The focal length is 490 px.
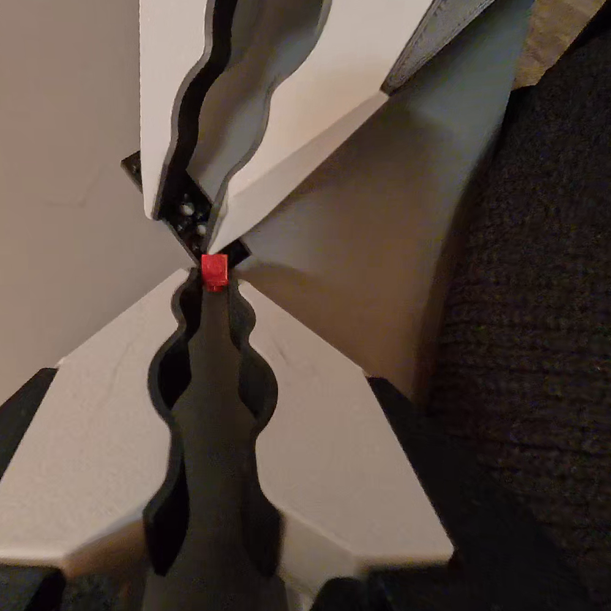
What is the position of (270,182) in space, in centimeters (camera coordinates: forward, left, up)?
(13.3, 1.0, 3.2)

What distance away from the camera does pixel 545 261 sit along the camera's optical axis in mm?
166

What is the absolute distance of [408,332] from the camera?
184 millimetres

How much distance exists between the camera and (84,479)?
0.069m

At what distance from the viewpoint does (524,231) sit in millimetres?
175

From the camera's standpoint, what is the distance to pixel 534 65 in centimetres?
137.7

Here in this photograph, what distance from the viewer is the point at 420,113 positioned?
21.2 centimetres

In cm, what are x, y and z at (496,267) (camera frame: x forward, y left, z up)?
(17.2, -5.9, 1.1)

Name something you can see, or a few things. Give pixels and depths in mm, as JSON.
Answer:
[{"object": "black plate", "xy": [190, 214], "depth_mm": 157}]

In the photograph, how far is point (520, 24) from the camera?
0.821 feet

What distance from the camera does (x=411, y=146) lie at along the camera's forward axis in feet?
0.674

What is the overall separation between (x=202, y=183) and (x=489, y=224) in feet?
0.324
